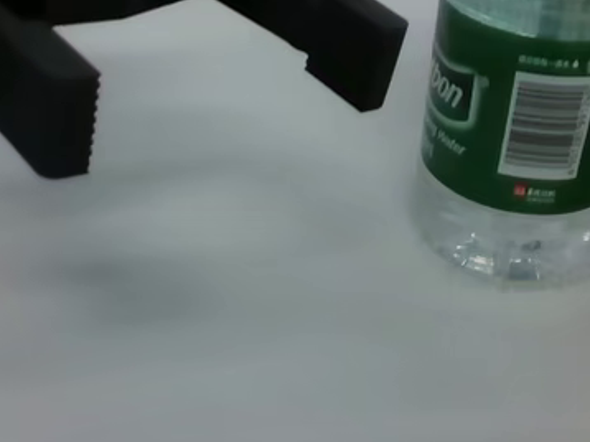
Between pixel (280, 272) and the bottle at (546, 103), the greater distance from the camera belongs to pixel (280, 272).
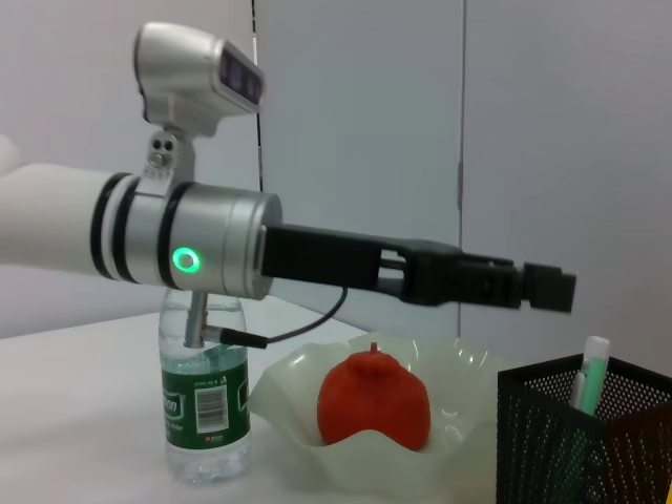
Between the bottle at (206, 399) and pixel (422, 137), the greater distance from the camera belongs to pixel (422, 137).
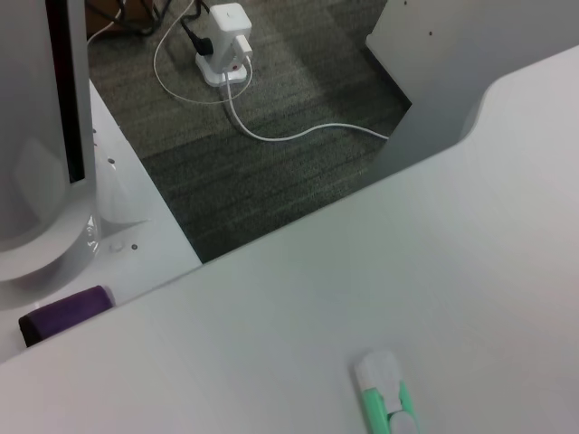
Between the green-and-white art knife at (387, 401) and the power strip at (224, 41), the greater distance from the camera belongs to the power strip.
